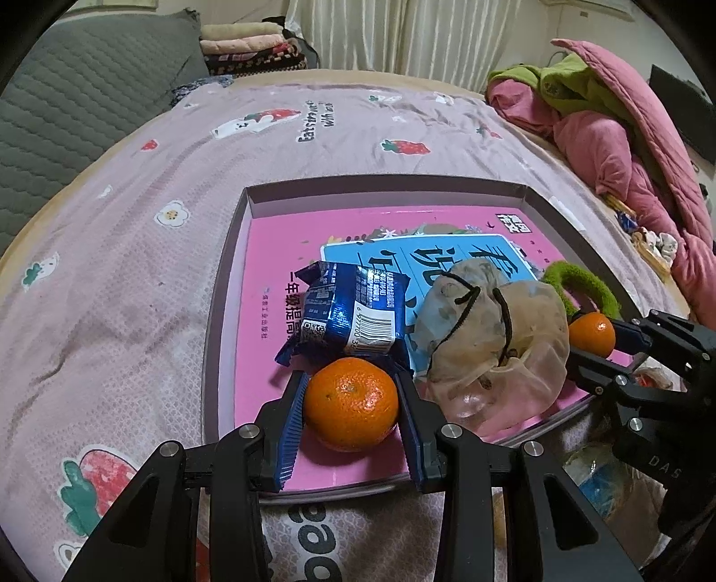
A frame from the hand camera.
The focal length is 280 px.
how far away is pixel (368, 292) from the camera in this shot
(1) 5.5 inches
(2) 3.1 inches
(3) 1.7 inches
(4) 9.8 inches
(1)
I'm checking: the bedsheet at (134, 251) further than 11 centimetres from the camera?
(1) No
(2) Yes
(2)
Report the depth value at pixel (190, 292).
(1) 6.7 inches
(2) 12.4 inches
(1)
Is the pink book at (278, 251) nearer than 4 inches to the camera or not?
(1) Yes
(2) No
(2)
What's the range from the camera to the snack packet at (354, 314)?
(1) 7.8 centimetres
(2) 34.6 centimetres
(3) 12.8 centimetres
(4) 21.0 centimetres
(3)
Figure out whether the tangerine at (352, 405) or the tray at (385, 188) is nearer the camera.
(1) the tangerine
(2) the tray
(1)
